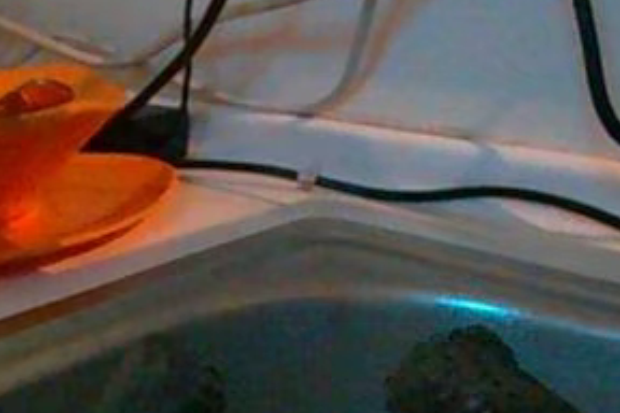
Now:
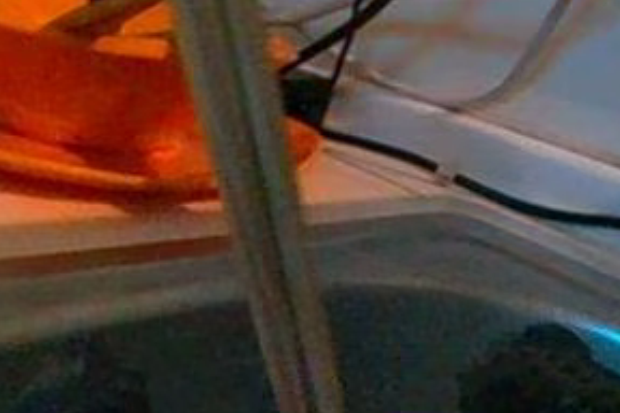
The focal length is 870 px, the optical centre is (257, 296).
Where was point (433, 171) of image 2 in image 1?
[295, 178]
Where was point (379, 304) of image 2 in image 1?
[248, 324]
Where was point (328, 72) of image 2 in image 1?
[177, 102]
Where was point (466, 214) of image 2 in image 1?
[330, 215]
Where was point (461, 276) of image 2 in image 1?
[324, 279]
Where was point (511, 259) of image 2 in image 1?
[372, 250]
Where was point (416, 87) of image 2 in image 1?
[265, 100]
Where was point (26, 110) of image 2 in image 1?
out of view
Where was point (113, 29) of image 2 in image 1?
out of view
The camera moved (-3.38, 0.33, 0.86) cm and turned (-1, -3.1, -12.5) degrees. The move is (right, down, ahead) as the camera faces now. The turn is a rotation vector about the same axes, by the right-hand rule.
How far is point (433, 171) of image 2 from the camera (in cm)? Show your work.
Match in image 1: (295, 178)
Lens distortion: small
With the camera's turn undone = (295, 178) rotated by (1, 3.1, 12.5) degrees = (369, 178)
Disparity in x = 369 - 433 = -64 px
Pixels from centre = 369 - 257 = 112 px
Depth = (focal length * move right - pixels from centre * move ahead) / disparity = (870 * (-3.38) - 112 * 0.86) / (-64) = (-2940.6 - 96.32) / (-64) = -3036.92 / (-64) = 47.5 cm
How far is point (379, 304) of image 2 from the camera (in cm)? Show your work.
Match in image 1: (248, 324)
Lens distortion: small
With the camera's turn undone = (248, 324) rotated by (1, 3.1, 12.5) degrees = (291, 311)
Disparity in x = 291 - 379 = -88 px
Pixels from centre = 291 - 257 = 34 px
Depth = (focal length * move right - pixels from centre * move ahead) / disparity = (870 * (-3.38) - 34 * 0.86) / (-88) = (-2940.6 - 29.24) / (-88) = -2969.84 / (-88) = 33.7 cm
